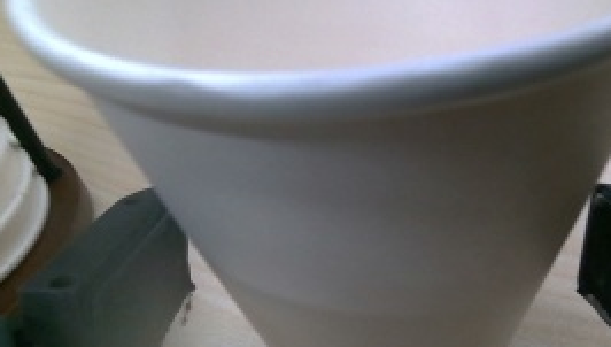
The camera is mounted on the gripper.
Check whether the single white cup near <393, 159> lies at a greater depth than pixel <269, 33>.
a. No b. Yes

a.

How far is pixel <189, 47> from me, looking through this camera?
a. 21.3 cm b. 9.9 cm

b.

Which of these is closer to the viewer: pixel <527, 207> or pixel <430, 14>?
a. pixel <527, 207> b. pixel <430, 14>

a.

I want to know how far pixel <155, 244> is from the camera.
a. 16.8 cm b. 36.3 cm c. 7.8 cm

c.

